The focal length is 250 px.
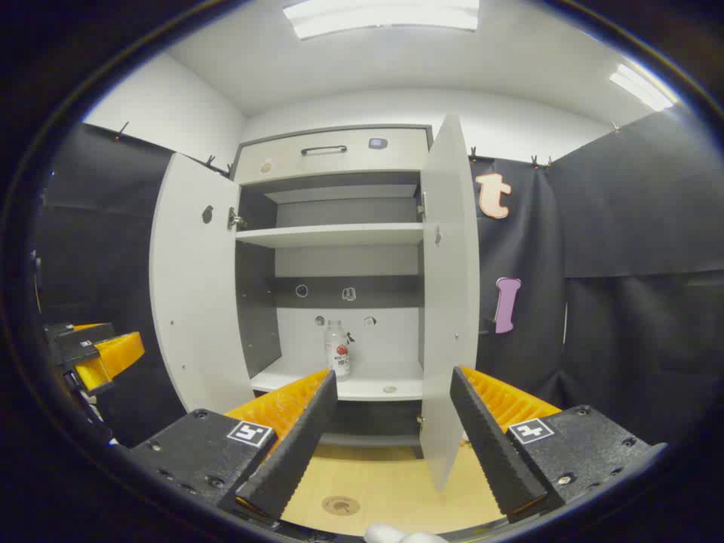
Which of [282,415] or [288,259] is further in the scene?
[288,259]

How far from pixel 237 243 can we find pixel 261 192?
183 millimetres

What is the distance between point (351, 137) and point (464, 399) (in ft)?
2.04

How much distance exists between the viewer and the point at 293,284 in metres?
0.82

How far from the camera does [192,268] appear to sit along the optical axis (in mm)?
374

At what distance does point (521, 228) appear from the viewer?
96.5cm

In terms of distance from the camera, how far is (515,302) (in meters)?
0.95

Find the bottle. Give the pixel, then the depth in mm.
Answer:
(336,348), 631 mm

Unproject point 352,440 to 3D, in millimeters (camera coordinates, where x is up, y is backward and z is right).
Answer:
(-580, -563, -46)

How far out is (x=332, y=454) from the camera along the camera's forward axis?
0.56 m

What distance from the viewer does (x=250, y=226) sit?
1.981 ft

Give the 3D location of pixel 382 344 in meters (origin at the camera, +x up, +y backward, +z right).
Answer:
(-0.291, -0.815, 0.070)

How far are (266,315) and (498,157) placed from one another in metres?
1.42

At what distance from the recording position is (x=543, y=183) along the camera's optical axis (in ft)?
3.12

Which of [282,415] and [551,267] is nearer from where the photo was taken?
[282,415]

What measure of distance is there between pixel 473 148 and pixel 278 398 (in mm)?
1408

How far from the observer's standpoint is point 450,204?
0.32 meters

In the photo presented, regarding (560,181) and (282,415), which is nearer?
(282,415)
